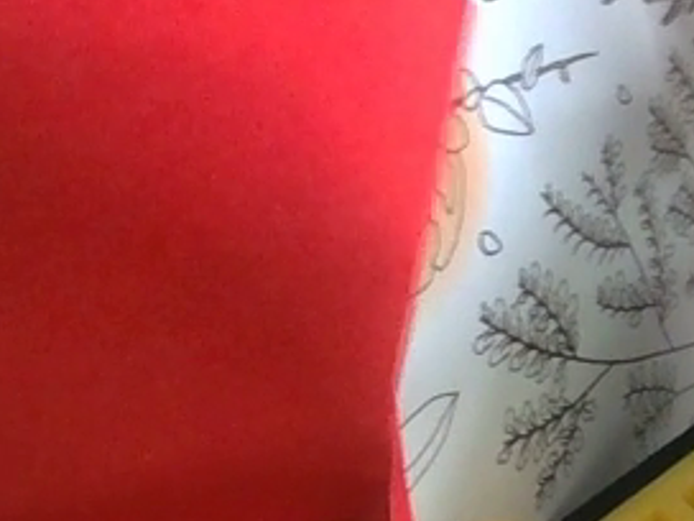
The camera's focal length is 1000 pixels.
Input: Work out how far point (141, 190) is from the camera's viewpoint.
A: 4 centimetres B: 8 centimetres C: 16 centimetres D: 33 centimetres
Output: B
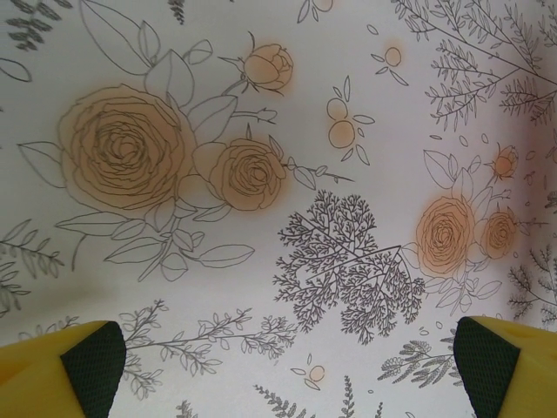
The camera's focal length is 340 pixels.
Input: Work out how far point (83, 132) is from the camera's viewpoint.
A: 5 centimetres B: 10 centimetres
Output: B
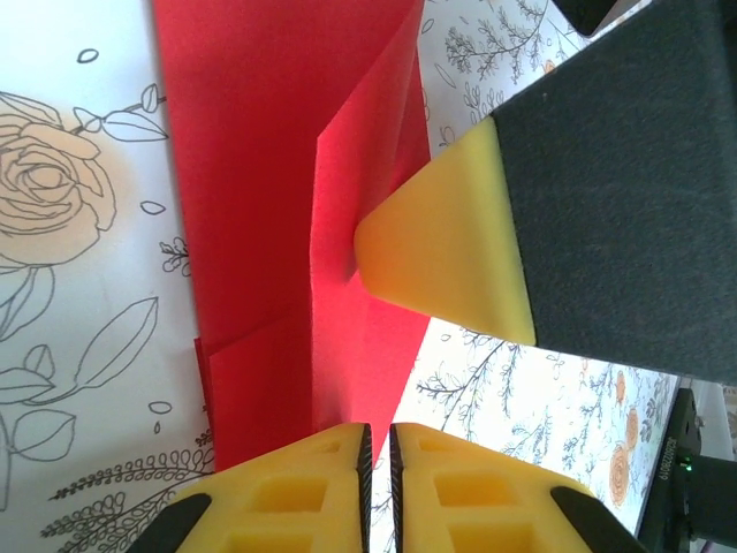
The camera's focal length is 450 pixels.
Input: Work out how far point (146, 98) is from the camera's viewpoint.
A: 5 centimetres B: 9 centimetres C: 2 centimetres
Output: B
